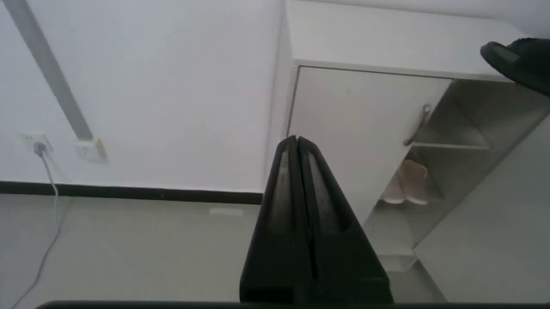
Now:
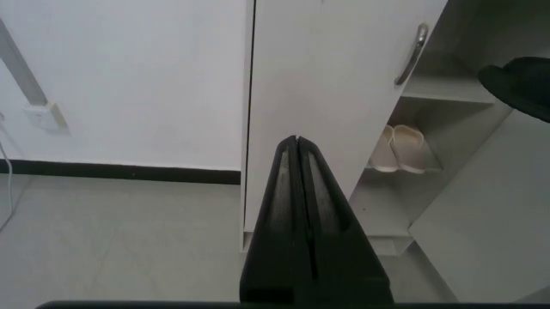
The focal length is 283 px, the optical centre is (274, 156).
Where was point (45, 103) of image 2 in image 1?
[90, 138]
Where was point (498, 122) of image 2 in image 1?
[493, 167]
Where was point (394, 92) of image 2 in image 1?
[403, 149]
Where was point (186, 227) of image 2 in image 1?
[212, 245]
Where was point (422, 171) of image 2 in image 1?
[426, 202]
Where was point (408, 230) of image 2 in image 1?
[413, 250]
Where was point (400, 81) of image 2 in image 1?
[408, 143]
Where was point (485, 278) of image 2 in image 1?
[481, 299]
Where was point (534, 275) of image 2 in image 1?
[521, 299]
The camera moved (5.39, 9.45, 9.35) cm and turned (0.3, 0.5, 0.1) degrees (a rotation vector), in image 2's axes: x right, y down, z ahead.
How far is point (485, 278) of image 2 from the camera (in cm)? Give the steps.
Same point in image 1: (481, 299)
Lens distortion: small
Corrected for the turn = (481, 299) rotated by (-0.3, -0.5, -0.1) degrees = (478, 300)
Disparity in y = 300 - 278 = 22 px
Pixels from centre = 300 - 156 = 144 px
Depth = (focal length × move down - pixels from centre × move ahead) / disparity = (283 × 9.45 - 144 × 9.35) / 22 = (2674.35 - 1346.4) / 22 = 1327.95 / 22 = 60.4 cm
